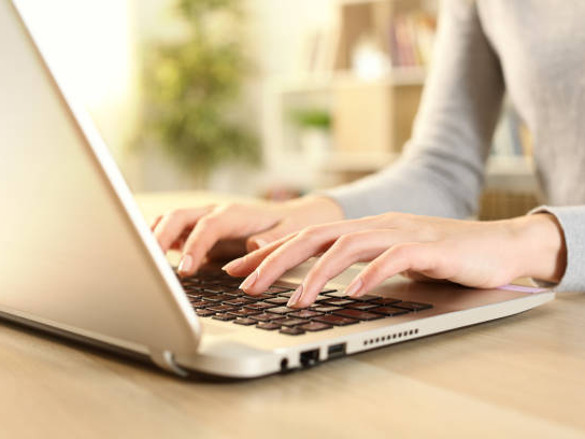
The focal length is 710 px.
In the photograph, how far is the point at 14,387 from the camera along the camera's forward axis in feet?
1.47

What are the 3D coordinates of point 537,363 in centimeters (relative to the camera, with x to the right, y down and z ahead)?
(17, 10, 48)

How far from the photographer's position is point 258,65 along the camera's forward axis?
4.77 metres

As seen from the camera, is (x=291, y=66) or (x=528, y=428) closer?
(x=528, y=428)

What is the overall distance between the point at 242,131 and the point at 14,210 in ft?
14.0

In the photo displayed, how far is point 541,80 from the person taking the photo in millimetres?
1151

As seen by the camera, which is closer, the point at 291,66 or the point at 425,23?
the point at 425,23

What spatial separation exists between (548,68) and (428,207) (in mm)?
296

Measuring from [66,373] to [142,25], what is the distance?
15.4 feet

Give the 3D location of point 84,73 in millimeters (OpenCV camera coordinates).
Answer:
(-1301, -912, 4477)

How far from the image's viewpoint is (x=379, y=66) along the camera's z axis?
3725mm

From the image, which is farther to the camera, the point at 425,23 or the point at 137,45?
the point at 137,45

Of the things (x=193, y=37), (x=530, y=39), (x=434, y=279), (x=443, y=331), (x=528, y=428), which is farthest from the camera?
(x=193, y=37)

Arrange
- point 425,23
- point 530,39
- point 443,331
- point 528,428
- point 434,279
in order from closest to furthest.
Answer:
point 528,428 → point 443,331 → point 434,279 → point 530,39 → point 425,23

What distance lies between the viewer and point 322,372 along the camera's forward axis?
46 cm

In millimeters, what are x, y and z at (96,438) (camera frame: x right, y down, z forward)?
(-100, 112, 366)

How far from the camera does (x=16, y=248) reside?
50 centimetres

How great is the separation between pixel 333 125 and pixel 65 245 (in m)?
3.60

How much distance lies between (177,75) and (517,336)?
4025 millimetres

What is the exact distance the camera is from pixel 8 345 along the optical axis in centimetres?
54

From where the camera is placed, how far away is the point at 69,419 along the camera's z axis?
1.29ft

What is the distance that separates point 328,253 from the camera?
22.5 inches

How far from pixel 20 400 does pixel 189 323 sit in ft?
0.38
